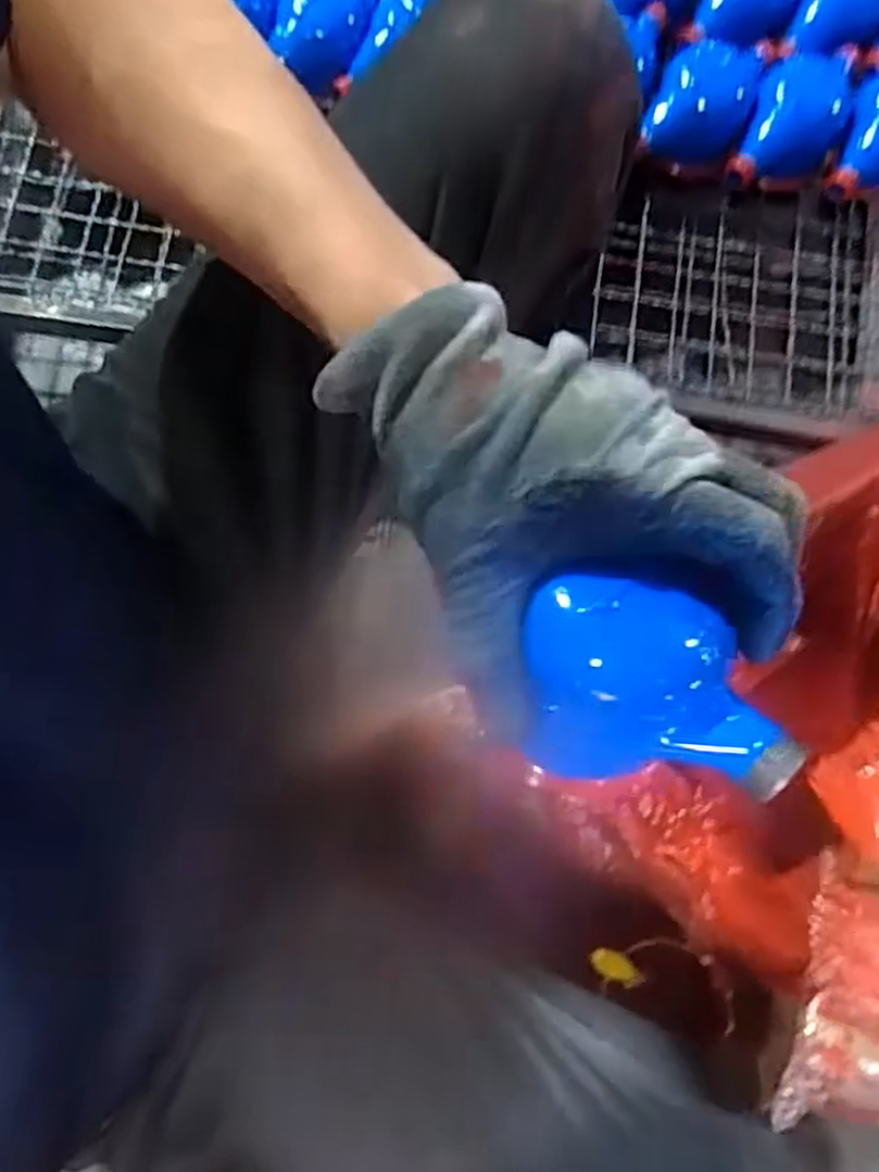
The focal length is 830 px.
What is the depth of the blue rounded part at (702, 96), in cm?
71.6
